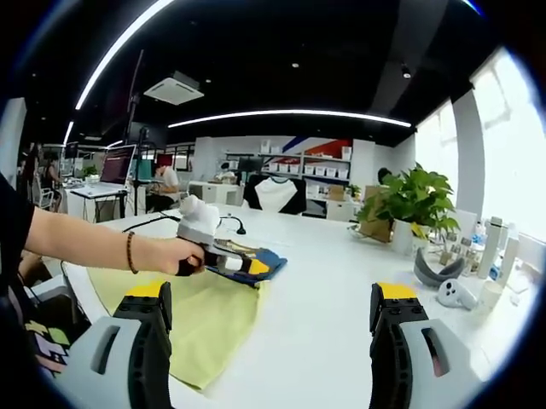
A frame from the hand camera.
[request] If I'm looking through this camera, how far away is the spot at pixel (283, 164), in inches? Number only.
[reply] 210.9
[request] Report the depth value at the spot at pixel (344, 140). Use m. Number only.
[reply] 4.863
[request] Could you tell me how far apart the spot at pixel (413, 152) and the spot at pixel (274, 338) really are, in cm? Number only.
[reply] 467.7
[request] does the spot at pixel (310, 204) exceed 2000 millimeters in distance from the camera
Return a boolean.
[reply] True
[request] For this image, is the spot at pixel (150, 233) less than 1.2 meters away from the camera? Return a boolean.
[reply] True
